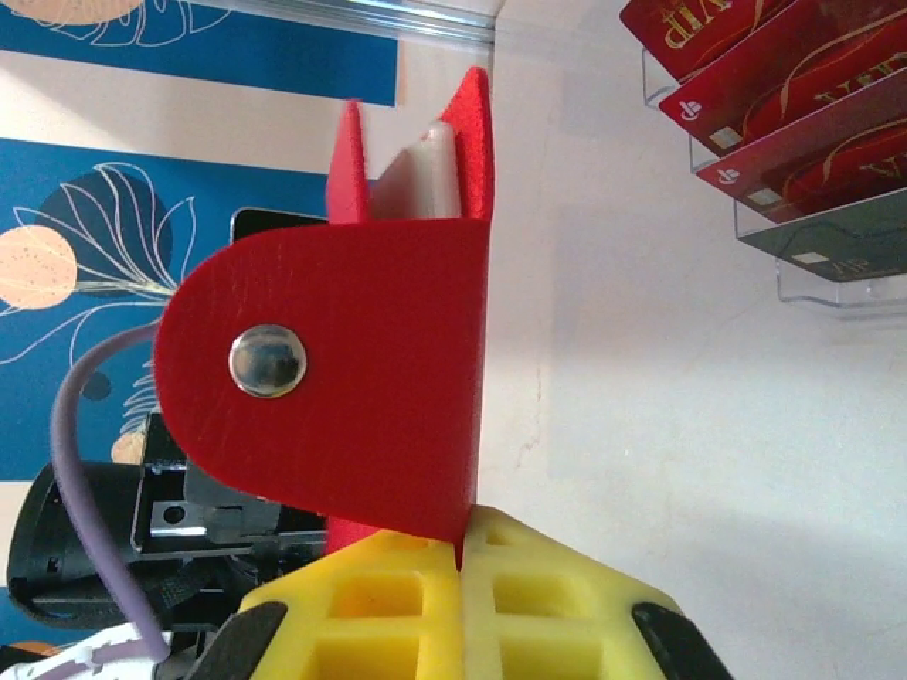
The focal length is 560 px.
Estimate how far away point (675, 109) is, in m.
0.211
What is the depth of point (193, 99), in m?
0.718
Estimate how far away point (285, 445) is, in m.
0.077
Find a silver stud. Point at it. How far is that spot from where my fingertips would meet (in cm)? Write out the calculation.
Where the fingertips would meet: pixel (458, 539), depth ≈ 9.4 cm
Silver stud: pixel (269, 361), depth ≈ 7.6 cm
Forward = object depth - fingertip depth = 7.6 - 9.4 = -1.8 cm
Right of the fingertips ≈ -2.6 cm
Down from the fingertips ≈ -3.1 cm
Straight-line distance = √(forward² + right² + down²) = √((-1.8)² + (-2.6)² + (-3.1)²) = 4.4 cm
